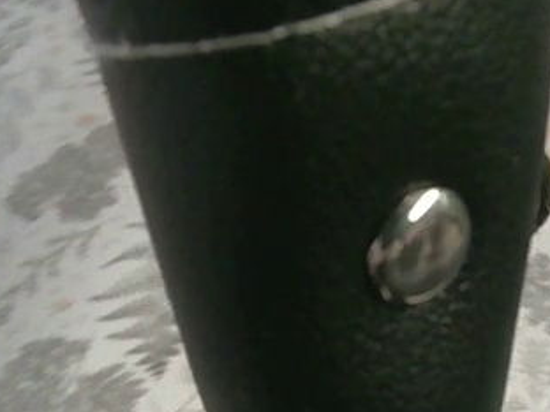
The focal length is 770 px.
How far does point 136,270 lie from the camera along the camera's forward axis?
580 mm

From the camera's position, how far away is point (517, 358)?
499 mm

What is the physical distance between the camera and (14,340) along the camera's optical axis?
54.3cm

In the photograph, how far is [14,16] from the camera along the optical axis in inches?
32.27

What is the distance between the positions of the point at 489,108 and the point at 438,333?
1.3 cm

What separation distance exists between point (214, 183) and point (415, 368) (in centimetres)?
1.6

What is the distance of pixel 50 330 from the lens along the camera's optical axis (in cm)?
54.6

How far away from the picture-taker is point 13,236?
2.005 feet

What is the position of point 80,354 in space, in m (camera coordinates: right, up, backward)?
(-0.131, -0.102, -0.530)

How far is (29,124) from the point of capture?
0.70 metres

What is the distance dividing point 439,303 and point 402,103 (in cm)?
1.2

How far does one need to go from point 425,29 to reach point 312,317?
1.6 cm

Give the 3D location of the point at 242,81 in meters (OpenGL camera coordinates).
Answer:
(-0.001, 0.006, -0.037)

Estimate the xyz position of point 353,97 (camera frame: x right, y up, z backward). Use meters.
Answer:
(0.004, 0.005, -0.036)

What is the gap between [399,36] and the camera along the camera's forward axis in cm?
3.5

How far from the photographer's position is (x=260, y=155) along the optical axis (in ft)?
0.12
